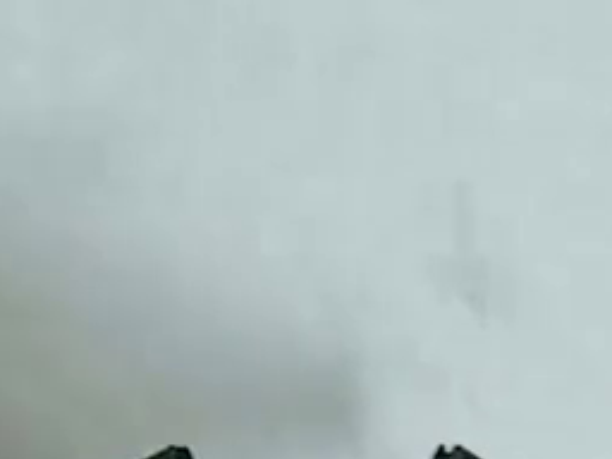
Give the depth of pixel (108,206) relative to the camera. Somewhere near 142 millimeters.
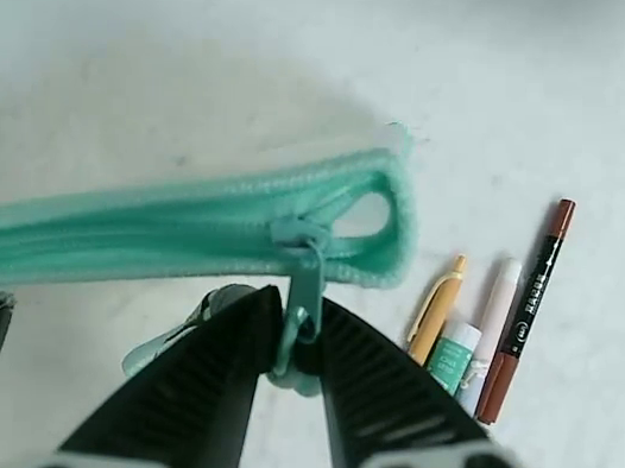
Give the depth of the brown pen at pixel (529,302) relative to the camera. Somewhere near 317 millimeters.
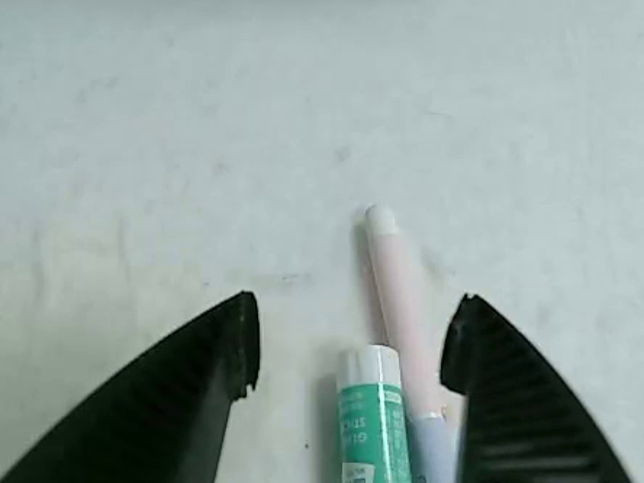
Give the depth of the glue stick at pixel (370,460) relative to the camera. Somewhere near 236 millimeters.
